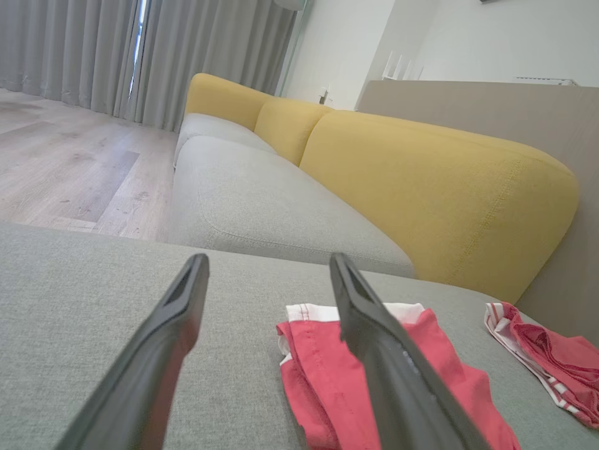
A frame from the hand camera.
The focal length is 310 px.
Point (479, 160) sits 77.4 cm from the camera.
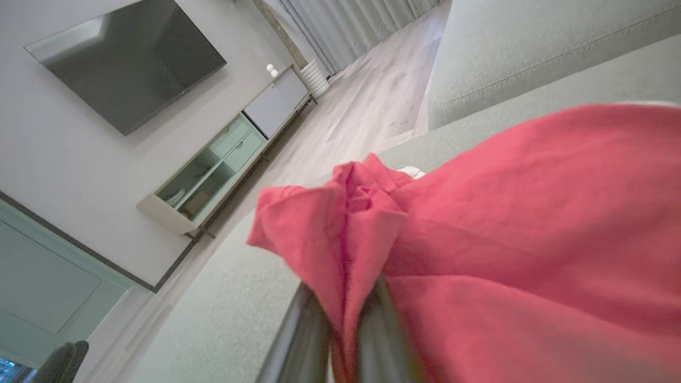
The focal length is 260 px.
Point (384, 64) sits 236.9 cm from the camera.
